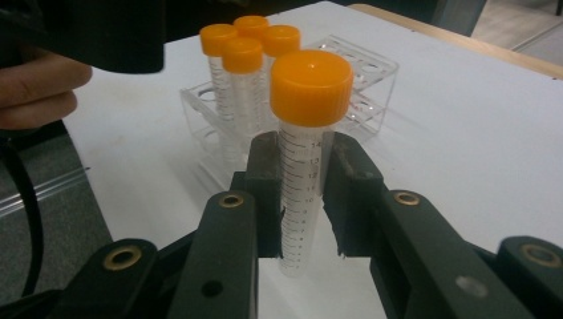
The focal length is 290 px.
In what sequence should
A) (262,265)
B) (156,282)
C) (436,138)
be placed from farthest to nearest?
(436,138) → (262,265) → (156,282)

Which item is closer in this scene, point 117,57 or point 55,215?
point 117,57

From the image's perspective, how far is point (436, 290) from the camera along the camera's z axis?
0.154 feet

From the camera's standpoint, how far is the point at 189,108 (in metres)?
0.21

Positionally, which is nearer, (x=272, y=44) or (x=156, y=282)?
(x=156, y=282)

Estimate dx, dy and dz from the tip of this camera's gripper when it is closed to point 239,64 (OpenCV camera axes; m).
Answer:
(-0.029, -0.052, 0.027)

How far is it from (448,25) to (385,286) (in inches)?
71.61

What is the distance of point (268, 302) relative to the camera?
0.17m

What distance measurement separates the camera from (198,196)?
229mm

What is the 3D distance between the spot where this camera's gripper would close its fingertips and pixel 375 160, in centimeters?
16.2

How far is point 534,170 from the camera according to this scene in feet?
0.81

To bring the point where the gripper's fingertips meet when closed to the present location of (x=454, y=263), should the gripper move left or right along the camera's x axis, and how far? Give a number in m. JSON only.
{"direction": "right", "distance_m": 0.022}

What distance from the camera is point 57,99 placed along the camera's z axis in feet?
0.48

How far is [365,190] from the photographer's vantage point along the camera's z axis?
0.07 m

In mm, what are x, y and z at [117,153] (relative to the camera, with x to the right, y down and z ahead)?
(-150, -5, 264)

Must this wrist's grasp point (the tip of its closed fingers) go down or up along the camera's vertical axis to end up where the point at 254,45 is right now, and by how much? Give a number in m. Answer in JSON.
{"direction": "up", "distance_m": 0.063}

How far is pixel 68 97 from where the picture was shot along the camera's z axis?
149mm

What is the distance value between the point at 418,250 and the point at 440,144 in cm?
25.2

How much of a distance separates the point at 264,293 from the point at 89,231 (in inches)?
38.69

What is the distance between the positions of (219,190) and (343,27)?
0.38 metres

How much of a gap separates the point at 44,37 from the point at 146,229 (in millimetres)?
168

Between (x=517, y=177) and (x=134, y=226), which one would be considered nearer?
(x=134, y=226)

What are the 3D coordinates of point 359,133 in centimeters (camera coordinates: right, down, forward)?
(7.5, -2.5, 27.9)

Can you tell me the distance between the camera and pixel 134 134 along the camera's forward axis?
0.28 m

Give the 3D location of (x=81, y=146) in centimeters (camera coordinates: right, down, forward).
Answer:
(-18.9, -1.2, 27.1)

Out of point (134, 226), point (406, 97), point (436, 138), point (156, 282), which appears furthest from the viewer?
point (406, 97)
